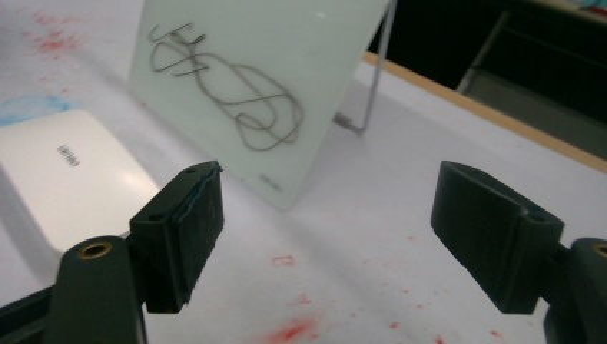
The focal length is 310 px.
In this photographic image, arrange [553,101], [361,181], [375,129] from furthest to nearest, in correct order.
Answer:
[553,101] → [375,129] → [361,181]

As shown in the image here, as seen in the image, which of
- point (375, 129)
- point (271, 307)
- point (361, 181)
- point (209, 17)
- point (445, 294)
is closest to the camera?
point (271, 307)

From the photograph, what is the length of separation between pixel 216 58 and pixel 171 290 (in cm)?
21.2

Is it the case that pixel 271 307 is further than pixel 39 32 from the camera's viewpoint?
No

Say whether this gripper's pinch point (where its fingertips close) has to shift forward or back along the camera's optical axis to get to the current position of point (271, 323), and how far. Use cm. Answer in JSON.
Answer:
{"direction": "forward", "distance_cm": 6.1}

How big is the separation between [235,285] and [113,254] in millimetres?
135

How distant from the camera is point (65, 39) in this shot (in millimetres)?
359

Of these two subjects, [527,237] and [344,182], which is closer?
[527,237]

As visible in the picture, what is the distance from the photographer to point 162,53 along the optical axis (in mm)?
274

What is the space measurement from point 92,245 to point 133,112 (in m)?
0.259

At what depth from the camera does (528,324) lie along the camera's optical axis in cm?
20.4

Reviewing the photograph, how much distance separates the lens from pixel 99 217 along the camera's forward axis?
177mm

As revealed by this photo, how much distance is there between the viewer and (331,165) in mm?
283

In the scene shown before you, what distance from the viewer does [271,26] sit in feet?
0.697

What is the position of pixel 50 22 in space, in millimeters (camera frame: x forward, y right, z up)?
(382, -311, 184)

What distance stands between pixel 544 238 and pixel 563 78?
5.433 ft

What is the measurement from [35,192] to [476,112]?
0.497 meters

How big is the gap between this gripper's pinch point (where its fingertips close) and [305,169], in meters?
0.104

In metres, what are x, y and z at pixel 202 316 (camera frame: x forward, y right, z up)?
(0.169, -0.055, -0.079)

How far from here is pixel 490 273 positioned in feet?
0.243

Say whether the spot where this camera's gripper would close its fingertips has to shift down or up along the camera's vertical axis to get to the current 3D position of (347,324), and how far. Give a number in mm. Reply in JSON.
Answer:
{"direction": "down", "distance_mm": 83}

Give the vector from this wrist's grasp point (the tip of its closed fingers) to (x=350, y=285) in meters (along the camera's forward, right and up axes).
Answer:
(0.087, 0.021, -0.067)

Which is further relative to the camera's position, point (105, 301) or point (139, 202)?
point (139, 202)

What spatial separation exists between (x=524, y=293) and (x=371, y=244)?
0.160 meters

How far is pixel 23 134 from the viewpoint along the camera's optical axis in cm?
20.8

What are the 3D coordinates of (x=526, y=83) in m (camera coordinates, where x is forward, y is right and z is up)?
(1.395, 1.008, 0.396)

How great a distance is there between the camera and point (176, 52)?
10.39 inches
